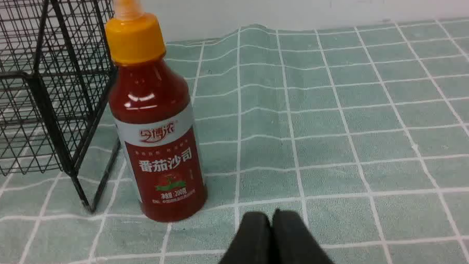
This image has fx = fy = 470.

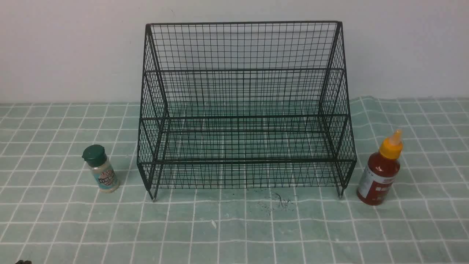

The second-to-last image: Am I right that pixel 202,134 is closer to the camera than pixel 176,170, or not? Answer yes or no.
no
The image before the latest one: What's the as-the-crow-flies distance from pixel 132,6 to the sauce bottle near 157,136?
roughly 3.1 inches
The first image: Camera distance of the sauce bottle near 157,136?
roughly 11.7 inches
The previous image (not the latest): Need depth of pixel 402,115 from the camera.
roughly 16.7 inches
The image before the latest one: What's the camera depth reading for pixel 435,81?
roughly 18.4 inches
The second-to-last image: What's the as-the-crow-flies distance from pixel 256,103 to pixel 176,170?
roughly 6.3 inches
